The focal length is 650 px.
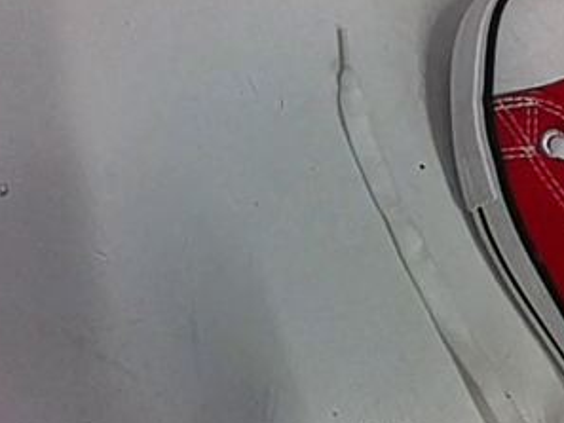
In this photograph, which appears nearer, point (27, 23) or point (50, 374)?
point (50, 374)

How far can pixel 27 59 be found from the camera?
24.2 centimetres

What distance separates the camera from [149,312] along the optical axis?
0.219 m

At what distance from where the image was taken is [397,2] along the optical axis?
0.263 metres

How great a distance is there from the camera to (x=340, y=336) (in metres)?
0.222

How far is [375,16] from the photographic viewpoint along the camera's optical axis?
10.24 inches

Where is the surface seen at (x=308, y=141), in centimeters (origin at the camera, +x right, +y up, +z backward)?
(1.0, 2.6, -24.2)

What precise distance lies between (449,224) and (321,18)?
0.099m

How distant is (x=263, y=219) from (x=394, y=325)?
60 mm

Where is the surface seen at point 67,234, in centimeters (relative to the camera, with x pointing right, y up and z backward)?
(-7.7, -0.8, -22.5)

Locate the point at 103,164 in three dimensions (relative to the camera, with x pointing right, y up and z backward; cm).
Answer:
(-6.6, 1.8, -23.3)

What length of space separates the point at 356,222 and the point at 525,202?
0.061m

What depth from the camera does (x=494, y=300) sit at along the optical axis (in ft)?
0.755

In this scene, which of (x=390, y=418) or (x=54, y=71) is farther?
(x=54, y=71)

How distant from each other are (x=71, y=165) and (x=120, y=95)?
0.033m

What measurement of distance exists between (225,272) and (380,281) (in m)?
0.056

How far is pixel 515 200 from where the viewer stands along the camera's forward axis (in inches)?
8.36

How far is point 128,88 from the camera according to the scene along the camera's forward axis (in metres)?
0.242

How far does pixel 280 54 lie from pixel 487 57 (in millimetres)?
81

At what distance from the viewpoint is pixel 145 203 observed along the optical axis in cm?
23.0
